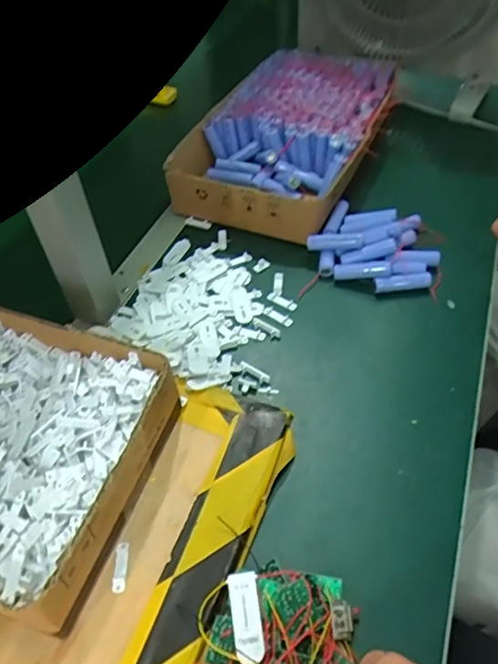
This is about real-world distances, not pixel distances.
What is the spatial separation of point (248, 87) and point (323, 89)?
11.4cm

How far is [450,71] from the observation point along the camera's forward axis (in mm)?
856

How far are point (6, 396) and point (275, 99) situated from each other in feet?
1.873

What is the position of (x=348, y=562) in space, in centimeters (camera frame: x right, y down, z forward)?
(8.0, 18.4, 42.5)

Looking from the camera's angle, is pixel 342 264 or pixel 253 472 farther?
pixel 342 264

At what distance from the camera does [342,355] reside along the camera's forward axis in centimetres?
56.0

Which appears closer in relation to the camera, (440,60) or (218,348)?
(218,348)

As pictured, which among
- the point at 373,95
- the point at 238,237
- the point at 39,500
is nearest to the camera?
the point at 39,500

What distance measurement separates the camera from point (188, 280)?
62.4cm

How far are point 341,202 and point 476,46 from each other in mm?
351

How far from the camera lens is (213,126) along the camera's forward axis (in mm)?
755

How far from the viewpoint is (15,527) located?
15.45 inches

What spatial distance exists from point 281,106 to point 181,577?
25.36 inches

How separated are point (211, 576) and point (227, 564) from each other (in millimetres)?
15

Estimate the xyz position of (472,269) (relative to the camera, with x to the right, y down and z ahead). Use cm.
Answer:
(29.2, -8.2, 69.6)

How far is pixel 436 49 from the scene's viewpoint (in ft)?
2.806

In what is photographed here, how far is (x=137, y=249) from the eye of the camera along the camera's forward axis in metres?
0.680

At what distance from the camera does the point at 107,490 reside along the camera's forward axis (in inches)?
15.06

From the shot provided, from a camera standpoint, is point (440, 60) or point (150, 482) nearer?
point (150, 482)

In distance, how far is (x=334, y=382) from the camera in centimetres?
53.4

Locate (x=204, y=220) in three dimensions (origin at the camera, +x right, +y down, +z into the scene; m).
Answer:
(-0.058, -0.147, 0.703)

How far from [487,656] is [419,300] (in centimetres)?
35.7

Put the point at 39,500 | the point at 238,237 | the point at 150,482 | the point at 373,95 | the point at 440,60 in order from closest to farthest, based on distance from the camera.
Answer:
the point at 39,500 < the point at 150,482 < the point at 238,237 < the point at 373,95 < the point at 440,60
